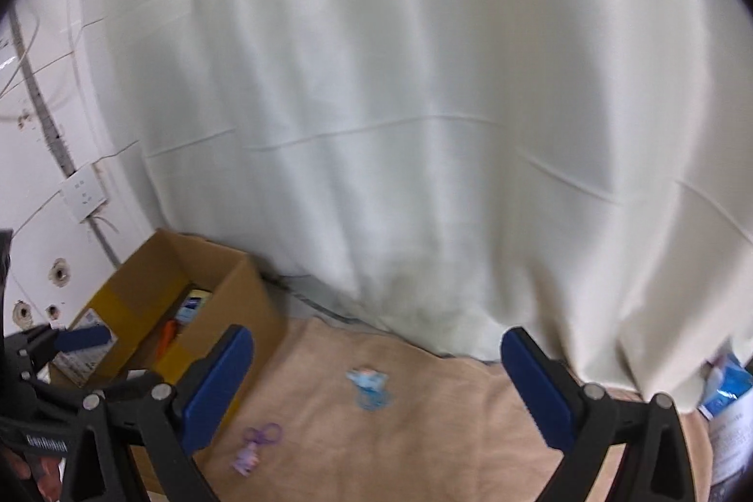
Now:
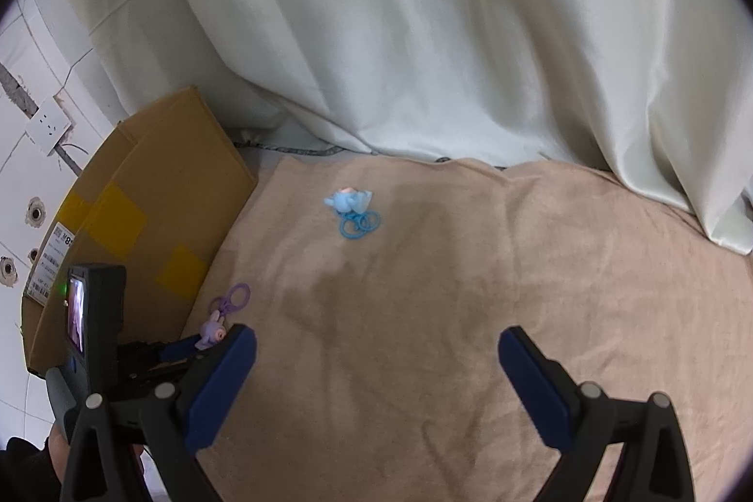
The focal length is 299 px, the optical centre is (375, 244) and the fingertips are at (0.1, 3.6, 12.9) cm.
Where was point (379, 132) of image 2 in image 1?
[396, 319]
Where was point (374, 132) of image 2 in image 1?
[392, 319]
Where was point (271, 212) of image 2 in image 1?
[300, 367]
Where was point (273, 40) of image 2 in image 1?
[323, 242]
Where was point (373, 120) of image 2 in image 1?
[393, 311]
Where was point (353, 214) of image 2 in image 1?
[370, 390]
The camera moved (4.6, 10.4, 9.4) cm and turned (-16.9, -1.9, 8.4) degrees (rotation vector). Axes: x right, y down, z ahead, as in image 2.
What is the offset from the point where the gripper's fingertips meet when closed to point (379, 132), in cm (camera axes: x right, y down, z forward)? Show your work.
Match in image 1: (396, 319)
Lens distortion: too large to triangulate
Depth by eye ~ 32.7 cm
Right of the camera ~ 0.4 cm
Down from the camera ~ -12.9 cm
Offset = (right, down, depth) - fingertips = (0.4, -12.9, 32.7) - (0.1, 3.6, 12.9) = (0.3, -16.5, 19.8) cm
Would the fingertips close on that exact spot? no
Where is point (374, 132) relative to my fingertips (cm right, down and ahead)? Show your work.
Match in image 1: (392, 319)
Lens distortion: too large to triangulate
Depth by eye ~ 32.7 cm
Right of the camera ~ -0.1 cm
Down from the camera ~ -12.9 cm
Offset = (right, down, depth) - fingertips = (-0.1, -12.9, 32.7) - (0.1, 3.6, 12.9) = (-0.2, -16.5, 19.8) cm
Would the fingertips close on that exact spot? no
